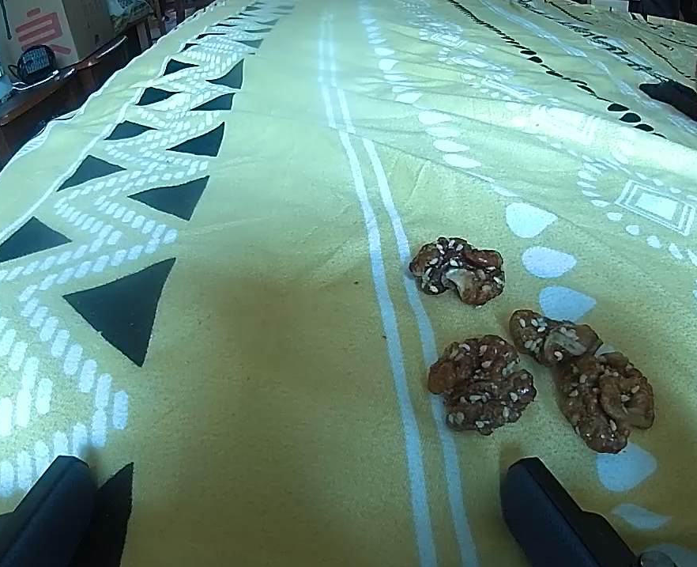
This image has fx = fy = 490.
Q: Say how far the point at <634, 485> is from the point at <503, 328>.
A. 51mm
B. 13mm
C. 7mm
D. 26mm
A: A.
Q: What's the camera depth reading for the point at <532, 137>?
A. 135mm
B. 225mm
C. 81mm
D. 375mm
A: B.
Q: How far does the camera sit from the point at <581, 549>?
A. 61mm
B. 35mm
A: A.
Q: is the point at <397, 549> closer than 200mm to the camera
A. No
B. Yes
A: B.
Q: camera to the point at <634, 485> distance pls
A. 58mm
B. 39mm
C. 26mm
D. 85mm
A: D.
